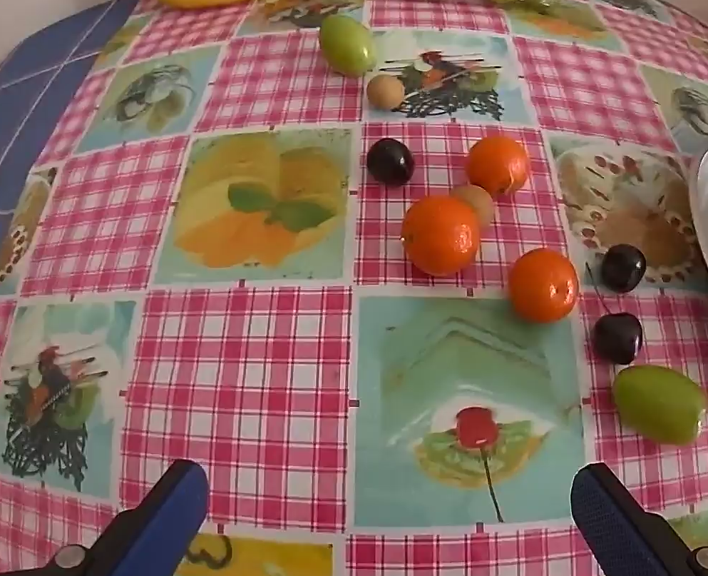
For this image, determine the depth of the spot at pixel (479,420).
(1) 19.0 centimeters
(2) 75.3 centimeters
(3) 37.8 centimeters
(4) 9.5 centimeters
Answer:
(1) 19.0 centimeters
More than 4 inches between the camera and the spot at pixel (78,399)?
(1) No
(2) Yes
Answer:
(2) Yes
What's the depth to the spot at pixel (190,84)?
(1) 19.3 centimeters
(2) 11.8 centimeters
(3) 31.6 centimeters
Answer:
(3) 31.6 centimeters
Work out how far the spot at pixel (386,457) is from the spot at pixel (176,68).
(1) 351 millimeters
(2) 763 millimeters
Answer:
(1) 351 millimeters
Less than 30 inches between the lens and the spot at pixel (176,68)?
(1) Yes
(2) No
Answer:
(1) Yes
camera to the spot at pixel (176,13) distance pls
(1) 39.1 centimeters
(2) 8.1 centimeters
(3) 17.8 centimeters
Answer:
(1) 39.1 centimeters
